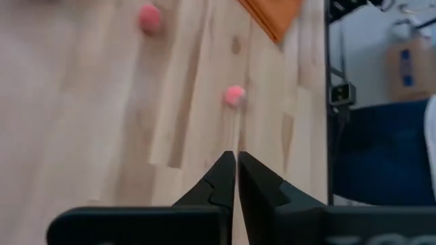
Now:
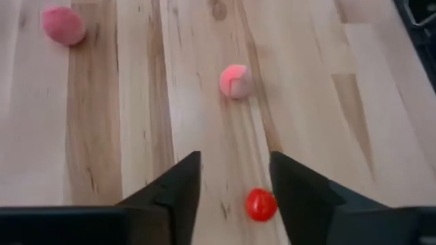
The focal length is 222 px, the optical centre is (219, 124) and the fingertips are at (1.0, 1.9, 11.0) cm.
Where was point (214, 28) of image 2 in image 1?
[230, 57]
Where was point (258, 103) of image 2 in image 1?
[240, 113]
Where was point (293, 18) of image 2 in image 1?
[274, 71]
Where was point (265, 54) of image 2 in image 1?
[252, 86]
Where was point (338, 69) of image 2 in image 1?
[286, 111]
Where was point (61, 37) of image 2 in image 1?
[146, 25]
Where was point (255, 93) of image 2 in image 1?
[240, 106]
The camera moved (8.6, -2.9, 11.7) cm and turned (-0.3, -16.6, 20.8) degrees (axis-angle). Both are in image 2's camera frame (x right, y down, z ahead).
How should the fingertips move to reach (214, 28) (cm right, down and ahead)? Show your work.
Match in image 1: (230, 57)
Lens distortion: small
Without the rotation = (230, 57) rotated by (0.3, 16.6, -20.8) degrees = (269, 42)
Disparity in x = 269 - 214 = 55 px
Pixels from centre = 269 - 219 = 50 px
Depth = (focal length * move right - pixels from centre * move ahead) / disparity = (222 * 8.6 - 50 * 11.7) / 55 = (1909.2 - 585) / 55 = 1324.2 / 55 = 24.1 cm
Right of the camera = (x - centre x) * depth / focal length = (214 - 219) * 24.1 / 222 = -0.5 cm
Down from the camera = (y - centre y) * depth / focal length = (28 - 124) * 24.1 / 222 = -10.4 cm
From the fingertips = (right, down, depth) - fingertips = (-0.5, -10.4, 24.1) - (1.0, 1.9, 11.0) = (-1.5, -12.3, 13.1) cm
Between the fingers? no
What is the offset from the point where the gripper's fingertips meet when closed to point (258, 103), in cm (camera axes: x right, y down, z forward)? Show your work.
Match in image 1: (240, 113)
Lens distortion: small
Without the rotation = (240, 113) rotated by (0.3, 16.6, -20.8) degrees = (301, 92)
Disparity in x = 301 - 258 = 43 px
Pixels from centre = 301 - 219 = 82 px
Depth = (focal length * move right - pixels from centre * move ahead) / disparity = (222 * 8.6 - 82 * 11.7) / 43 = (1909.2 - 959.4) / 43 = 949.8 / 43 = 22.1 cm
Right of the camera = (x - centre x) * depth / focal length = (258 - 219) * 22.1 / 222 = 3.9 cm
Down from the camera = (y - centre y) * depth / focal length = (103 - 124) * 22.1 / 222 = -2.1 cm
From the fingertips = (right, down, depth) - fingertips = (3.9, -2.1, 22.1) - (1.0, 1.9, 11.0) = (2.9, -4.0, 11.1) cm
Between the fingers? no
